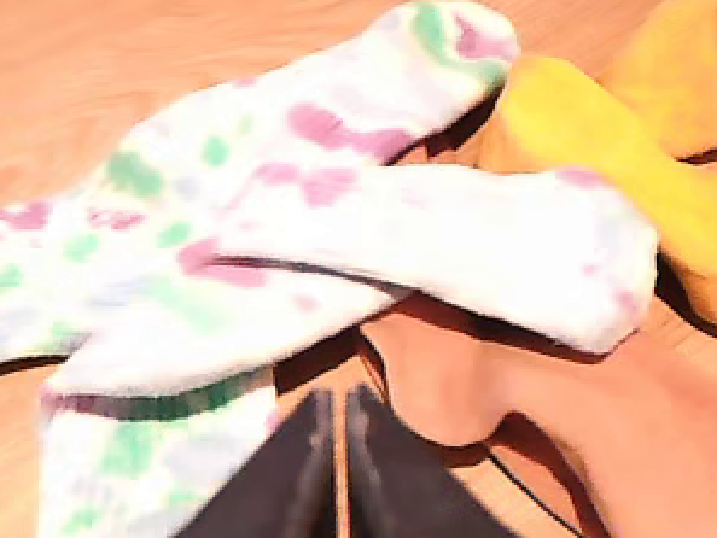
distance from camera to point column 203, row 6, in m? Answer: 0.473 m
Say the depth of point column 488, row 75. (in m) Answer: 0.403 m
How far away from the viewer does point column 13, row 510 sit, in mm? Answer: 334 mm
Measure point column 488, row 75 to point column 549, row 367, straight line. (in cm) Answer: 12.2 cm
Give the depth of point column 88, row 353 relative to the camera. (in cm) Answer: 32.3 cm
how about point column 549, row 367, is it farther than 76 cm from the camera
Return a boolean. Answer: false
